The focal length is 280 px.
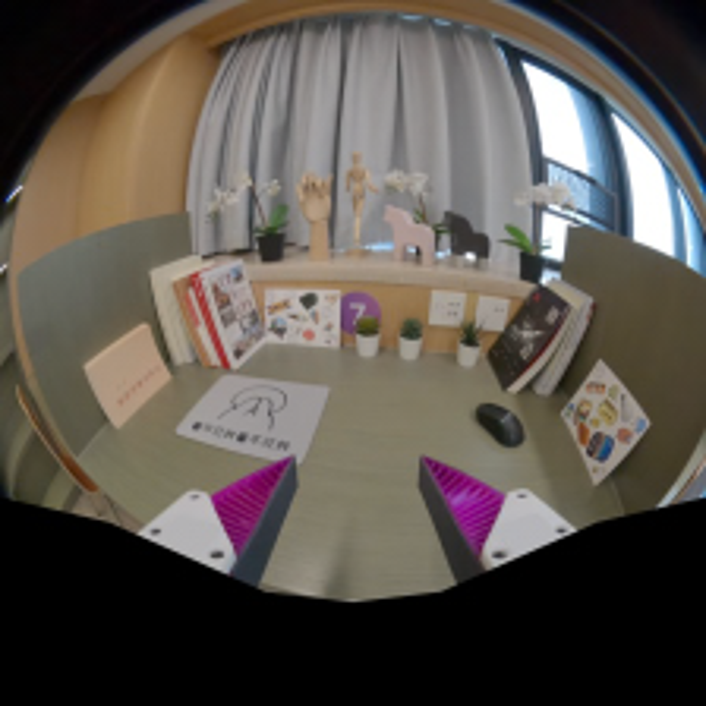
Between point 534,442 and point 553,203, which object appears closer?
point 534,442

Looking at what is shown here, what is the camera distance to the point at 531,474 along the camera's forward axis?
1.096 ft

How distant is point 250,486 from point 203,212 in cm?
111.1

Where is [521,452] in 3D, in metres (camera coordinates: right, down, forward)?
(0.283, 0.169, 0.378)

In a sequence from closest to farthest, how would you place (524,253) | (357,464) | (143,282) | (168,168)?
(357,464) → (143,282) → (524,253) → (168,168)

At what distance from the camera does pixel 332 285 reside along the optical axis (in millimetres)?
658

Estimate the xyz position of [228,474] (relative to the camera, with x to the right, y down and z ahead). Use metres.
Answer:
(-0.187, 0.183, 0.353)

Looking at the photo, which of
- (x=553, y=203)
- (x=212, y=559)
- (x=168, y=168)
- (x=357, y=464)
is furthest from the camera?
(x=168, y=168)

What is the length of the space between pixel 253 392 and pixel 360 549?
1.229 feet

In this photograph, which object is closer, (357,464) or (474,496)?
(474,496)

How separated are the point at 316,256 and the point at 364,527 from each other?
0.62 metres

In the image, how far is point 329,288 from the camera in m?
0.66

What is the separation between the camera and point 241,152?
2.374 feet

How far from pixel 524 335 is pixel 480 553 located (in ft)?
1.94

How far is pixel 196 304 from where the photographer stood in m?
0.55

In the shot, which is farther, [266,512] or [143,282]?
[143,282]

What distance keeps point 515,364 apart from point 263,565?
23.56 inches

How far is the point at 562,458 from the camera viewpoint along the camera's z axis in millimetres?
346

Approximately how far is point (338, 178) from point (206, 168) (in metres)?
0.54

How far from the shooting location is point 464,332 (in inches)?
23.90

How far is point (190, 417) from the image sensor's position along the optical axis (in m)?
0.45

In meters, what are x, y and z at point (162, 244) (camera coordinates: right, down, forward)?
(-0.487, -0.274, 0.534)

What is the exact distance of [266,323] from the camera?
0.72m
